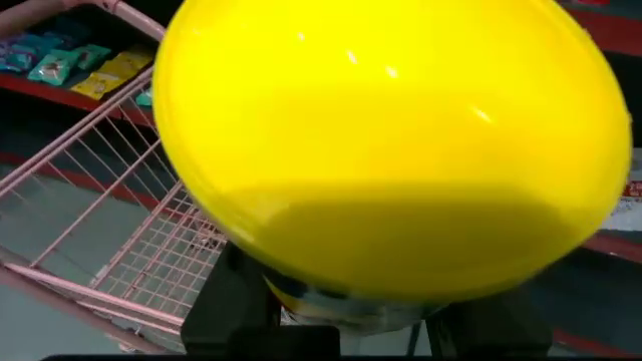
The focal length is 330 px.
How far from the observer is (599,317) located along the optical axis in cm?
101.7

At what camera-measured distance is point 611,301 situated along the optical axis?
104.8 cm

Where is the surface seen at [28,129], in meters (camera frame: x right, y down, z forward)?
(-1.212, -0.241, 1.351)

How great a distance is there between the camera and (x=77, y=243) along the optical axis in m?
1.139

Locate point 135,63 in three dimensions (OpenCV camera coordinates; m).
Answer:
(-0.570, -0.382, 1.002)

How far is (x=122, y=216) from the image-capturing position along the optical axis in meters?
1.196

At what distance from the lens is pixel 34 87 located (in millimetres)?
937

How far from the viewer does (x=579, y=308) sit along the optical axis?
3.376ft

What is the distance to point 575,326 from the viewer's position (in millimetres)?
996

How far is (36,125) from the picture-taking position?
4.428 ft

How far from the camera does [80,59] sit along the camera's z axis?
39.24 inches

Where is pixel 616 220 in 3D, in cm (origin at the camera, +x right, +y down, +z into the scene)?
(65.6, 7.2, 72.3)
